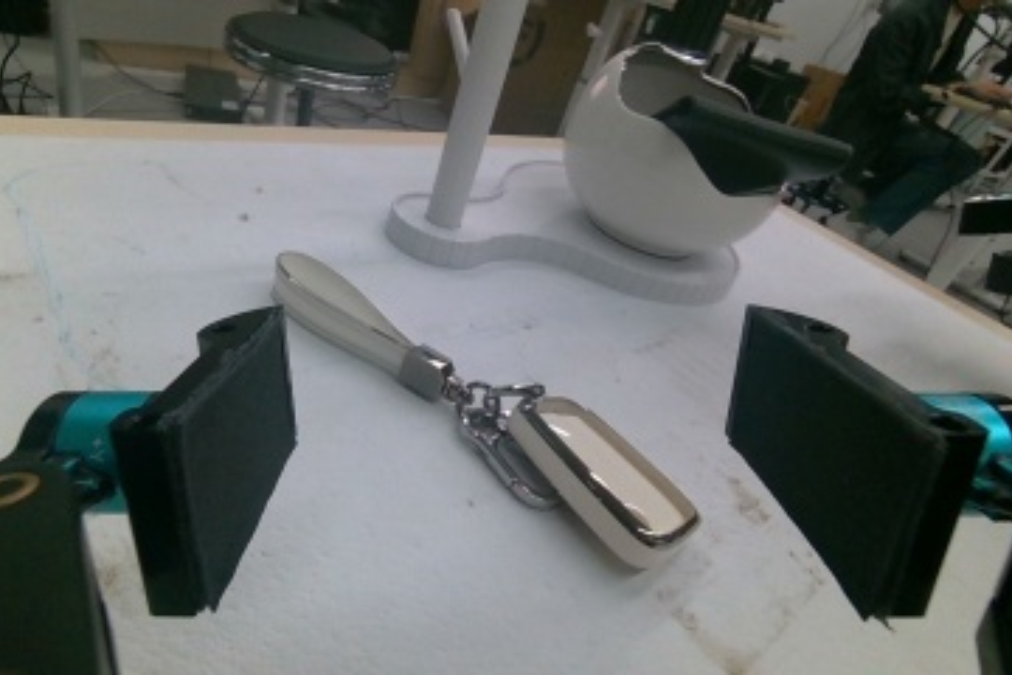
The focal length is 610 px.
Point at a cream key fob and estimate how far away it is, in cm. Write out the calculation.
Position in the image: (622, 496)
Edges: (524, 400), (672, 547)
Apparent size = √((672 - 524)² + (547 - 400)²) = 209 px
Physical size ≈ 6.6 cm
Depth = focal length × physical size / apparent size = 610 × 6.6 / 209 = 19.3 cm
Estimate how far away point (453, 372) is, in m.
0.230
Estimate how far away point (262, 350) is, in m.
0.088
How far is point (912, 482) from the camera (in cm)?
6.8
